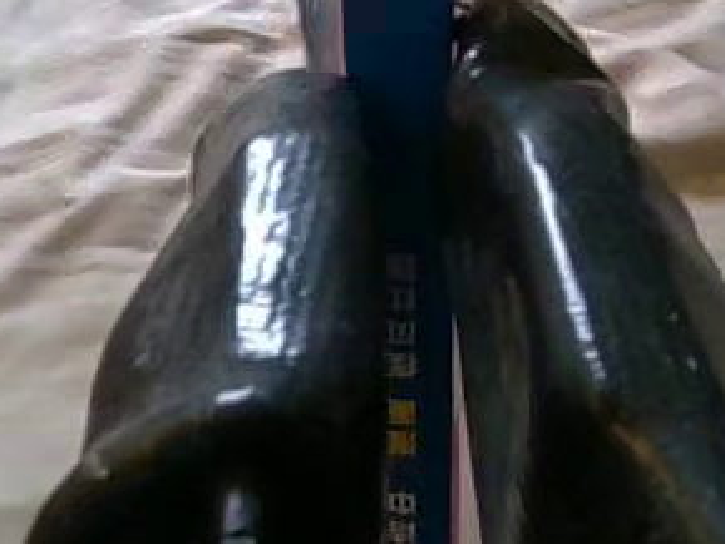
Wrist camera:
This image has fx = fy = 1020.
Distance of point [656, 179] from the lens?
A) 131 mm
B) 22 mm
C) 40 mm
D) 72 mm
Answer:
D
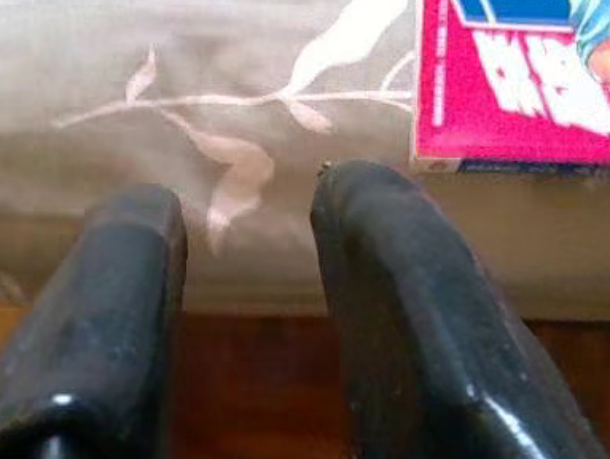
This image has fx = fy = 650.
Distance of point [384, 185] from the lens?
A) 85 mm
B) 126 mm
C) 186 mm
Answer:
A
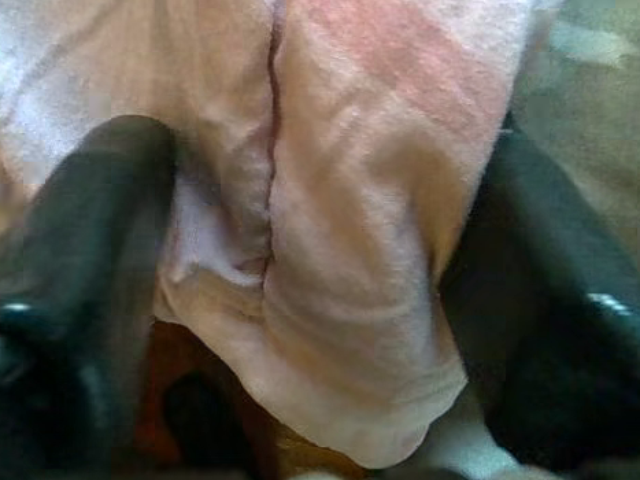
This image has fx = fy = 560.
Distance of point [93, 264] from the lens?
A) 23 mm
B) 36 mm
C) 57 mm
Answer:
C
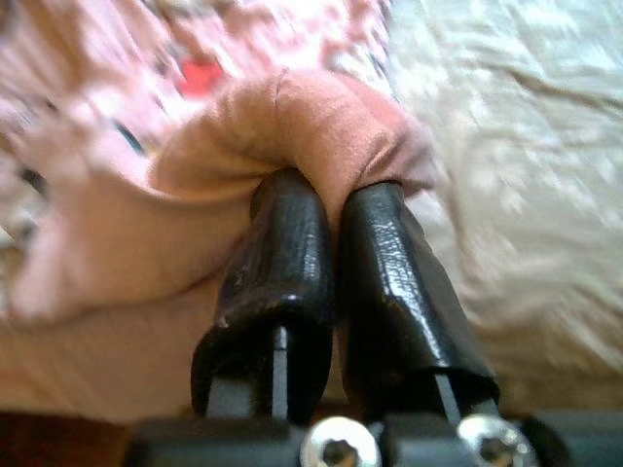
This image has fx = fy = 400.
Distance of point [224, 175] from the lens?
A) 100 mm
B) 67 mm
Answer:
A
